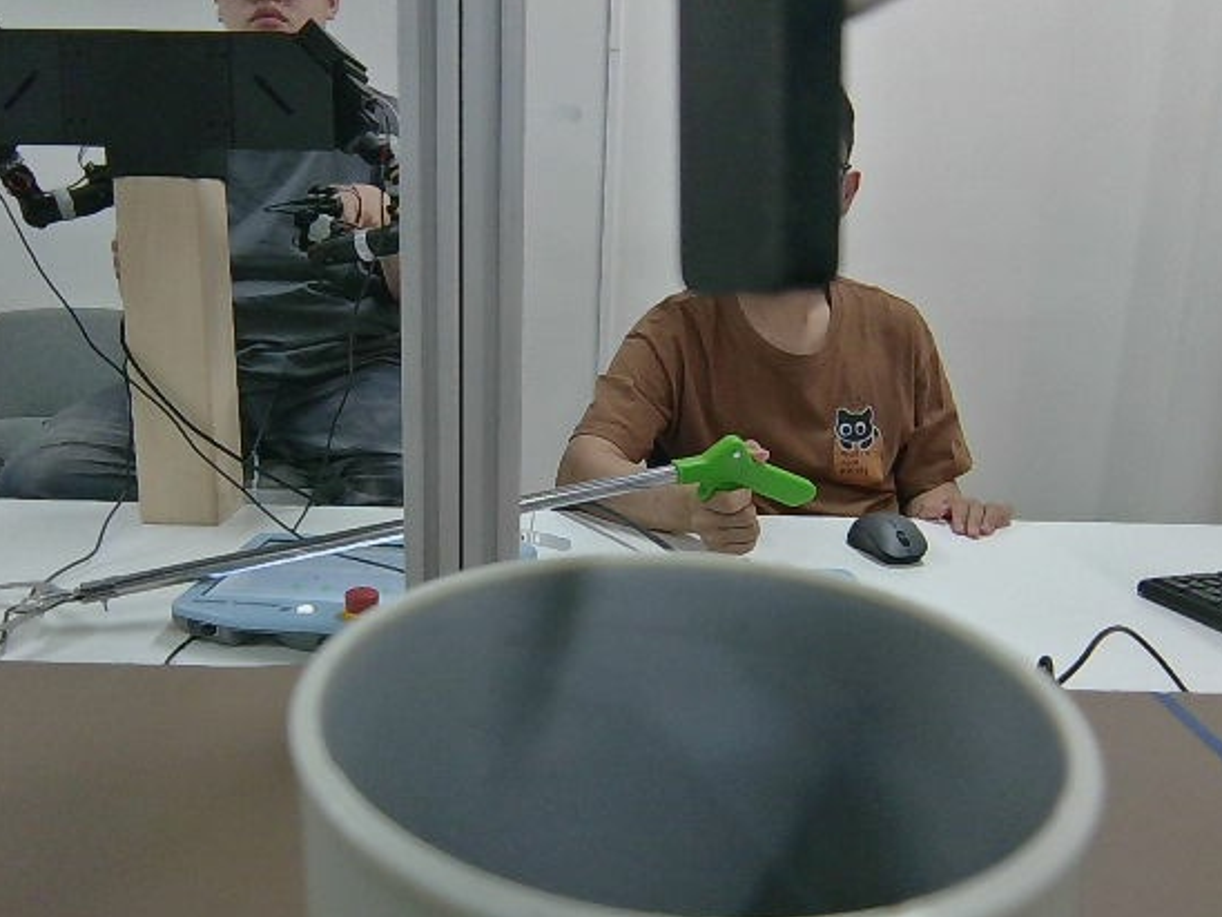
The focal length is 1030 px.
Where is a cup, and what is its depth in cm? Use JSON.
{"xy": [694, 782], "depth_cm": 15.0}
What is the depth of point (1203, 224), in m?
2.192
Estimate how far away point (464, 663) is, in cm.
13.7
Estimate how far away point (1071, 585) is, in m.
1.072
